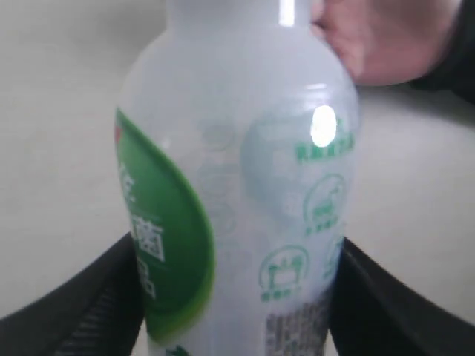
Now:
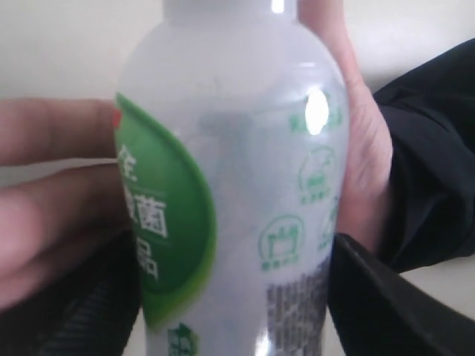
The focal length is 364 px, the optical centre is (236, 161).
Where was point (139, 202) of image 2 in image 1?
moved
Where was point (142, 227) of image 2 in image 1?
moved
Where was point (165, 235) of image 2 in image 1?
moved
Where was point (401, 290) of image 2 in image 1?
on the gripper
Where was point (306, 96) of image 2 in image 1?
moved
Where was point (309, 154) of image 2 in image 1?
moved
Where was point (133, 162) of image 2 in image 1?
moved
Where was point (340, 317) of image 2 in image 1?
on the gripper
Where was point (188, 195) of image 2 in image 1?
moved
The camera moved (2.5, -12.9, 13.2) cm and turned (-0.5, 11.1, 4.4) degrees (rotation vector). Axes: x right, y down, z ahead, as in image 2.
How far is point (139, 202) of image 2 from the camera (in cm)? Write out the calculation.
Same point in image 1: it moved, so can't triangulate
Estimated depth ~ 8.3 cm
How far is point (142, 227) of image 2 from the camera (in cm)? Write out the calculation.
Same point in image 1: it moved, so can't triangulate
Estimated depth ~ 8.6 cm
